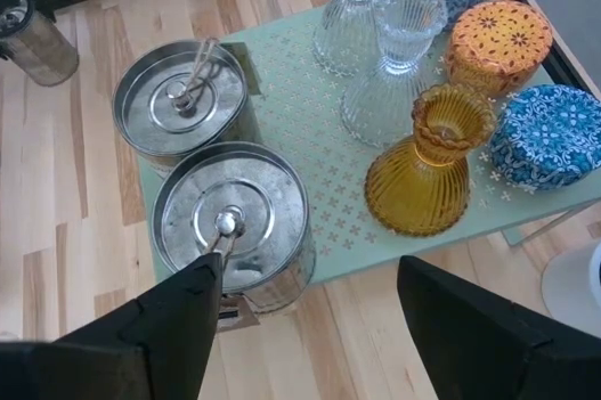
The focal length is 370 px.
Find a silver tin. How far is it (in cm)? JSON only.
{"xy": [165, 131], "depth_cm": 19.8}
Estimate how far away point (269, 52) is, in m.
0.311
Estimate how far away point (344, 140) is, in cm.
27.6
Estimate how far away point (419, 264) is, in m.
0.097
